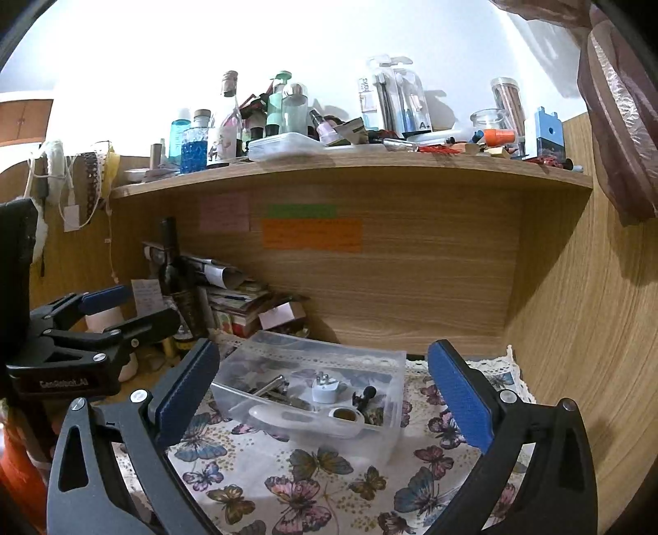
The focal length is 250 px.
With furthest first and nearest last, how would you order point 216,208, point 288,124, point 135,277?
1. point 216,208
2. point 135,277
3. point 288,124

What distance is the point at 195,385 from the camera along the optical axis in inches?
3.30

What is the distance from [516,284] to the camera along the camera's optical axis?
382mm

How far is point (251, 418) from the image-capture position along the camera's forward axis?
0.292 meters

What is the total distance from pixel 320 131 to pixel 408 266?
28.3 centimetres

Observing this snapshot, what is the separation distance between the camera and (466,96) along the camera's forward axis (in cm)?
34.5

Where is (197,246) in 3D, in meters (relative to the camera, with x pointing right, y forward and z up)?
(-0.310, 0.573, 0.066)

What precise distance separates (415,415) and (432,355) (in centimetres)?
28.1

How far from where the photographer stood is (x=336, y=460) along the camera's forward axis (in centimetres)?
25.0

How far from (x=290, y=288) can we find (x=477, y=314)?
39.1 cm

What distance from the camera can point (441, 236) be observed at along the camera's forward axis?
42.1 centimetres

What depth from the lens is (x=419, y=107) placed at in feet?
1.112

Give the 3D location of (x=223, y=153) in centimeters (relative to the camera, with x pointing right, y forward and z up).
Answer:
(-13.7, 30.1, 16.3)

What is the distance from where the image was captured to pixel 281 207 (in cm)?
49.0

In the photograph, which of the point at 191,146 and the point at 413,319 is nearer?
the point at 191,146

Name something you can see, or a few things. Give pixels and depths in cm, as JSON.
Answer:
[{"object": "box", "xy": [386, 436], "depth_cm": 22.6}, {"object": "adapter", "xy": [325, 386], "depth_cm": 35.6}]

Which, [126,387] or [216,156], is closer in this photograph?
[216,156]

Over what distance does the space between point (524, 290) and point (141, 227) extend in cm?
77.6
